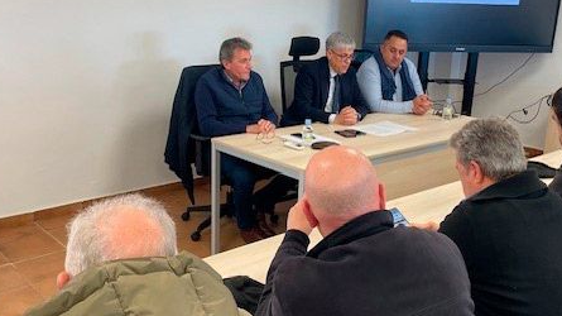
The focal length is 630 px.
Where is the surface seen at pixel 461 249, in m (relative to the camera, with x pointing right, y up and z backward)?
(0.46, -0.23, -1.62)

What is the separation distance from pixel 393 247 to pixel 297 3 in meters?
3.98

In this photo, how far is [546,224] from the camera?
161cm

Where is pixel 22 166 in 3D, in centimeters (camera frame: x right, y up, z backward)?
(-160, -5, -393)

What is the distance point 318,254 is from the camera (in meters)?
1.38

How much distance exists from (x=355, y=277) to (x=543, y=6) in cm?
483

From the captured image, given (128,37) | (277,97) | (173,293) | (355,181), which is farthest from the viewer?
(277,97)

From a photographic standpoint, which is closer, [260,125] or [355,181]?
[355,181]

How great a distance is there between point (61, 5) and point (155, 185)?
1440mm

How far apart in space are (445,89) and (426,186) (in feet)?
9.76

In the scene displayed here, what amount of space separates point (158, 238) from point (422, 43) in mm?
4556

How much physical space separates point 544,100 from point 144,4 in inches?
146

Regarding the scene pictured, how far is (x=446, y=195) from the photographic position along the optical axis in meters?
2.63

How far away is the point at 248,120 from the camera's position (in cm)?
394

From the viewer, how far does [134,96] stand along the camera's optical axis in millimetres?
4317

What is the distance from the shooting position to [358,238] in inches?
54.2

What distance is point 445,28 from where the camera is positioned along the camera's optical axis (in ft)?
17.4

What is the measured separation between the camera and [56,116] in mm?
3994

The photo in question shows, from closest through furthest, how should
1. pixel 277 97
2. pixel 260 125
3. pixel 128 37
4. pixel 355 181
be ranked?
pixel 355 181
pixel 260 125
pixel 128 37
pixel 277 97

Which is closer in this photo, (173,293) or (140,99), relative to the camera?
(173,293)

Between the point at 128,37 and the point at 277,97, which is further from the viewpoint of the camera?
the point at 277,97

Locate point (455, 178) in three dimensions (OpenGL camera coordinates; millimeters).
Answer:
(1043, -124, -3791)

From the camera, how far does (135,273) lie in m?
0.93
